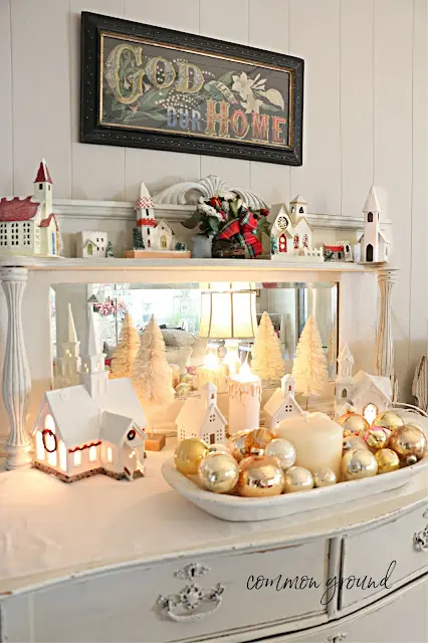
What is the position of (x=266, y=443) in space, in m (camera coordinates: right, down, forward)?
(0.11, 0.26, 1.18)

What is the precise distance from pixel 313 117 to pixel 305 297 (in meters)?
0.58

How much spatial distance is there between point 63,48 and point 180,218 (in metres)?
0.52

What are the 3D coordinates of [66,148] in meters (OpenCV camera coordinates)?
(-0.38, -0.45, 1.43)

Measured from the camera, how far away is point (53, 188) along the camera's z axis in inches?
55.7

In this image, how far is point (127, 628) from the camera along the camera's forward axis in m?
0.92

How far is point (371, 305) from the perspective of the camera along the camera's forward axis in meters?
1.83

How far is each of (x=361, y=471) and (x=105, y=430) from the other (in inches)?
22.4

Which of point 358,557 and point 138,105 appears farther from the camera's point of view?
point 138,105

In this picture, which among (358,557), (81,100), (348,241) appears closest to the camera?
(358,557)

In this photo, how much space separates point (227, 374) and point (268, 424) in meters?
0.19

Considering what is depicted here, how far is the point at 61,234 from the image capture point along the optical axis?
142 centimetres

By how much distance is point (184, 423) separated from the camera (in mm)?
1412

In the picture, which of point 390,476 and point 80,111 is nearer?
point 390,476

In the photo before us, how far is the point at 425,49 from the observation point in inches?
76.6

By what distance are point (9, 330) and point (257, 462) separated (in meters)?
0.66

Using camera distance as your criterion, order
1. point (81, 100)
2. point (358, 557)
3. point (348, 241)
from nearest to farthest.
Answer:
1. point (358, 557)
2. point (81, 100)
3. point (348, 241)

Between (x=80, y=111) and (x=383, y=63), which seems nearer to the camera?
(x=80, y=111)

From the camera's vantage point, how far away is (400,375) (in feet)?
6.44

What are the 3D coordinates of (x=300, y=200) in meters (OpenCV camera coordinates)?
(0.26, -0.36, 1.62)

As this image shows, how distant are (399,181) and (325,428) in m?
1.11

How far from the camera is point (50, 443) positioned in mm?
1264

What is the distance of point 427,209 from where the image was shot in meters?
1.98
